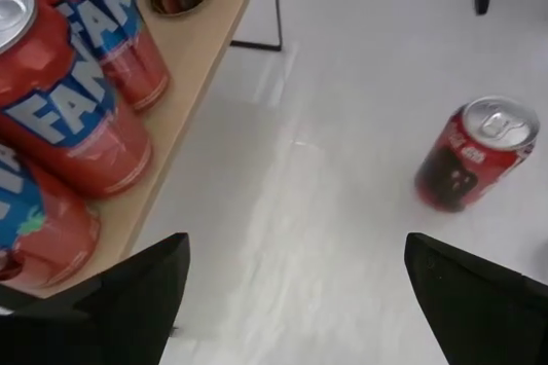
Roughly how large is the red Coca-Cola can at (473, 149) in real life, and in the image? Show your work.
True span ~ 12.6 cm
Edges: (420, 195), (524, 105)
Span in the image = sqrt((524 - 420)**2 + (195 - 105)**2) = 138 px
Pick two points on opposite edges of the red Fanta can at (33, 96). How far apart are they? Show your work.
True span ~ 5.8 cm
Edges: (5, 136), (76, 36)
Span in the image = sqrt((76 - 5)**2 + (136 - 36)**2) = 123 px
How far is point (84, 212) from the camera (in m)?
0.196
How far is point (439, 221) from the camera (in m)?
0.353
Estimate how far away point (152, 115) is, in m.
0.264
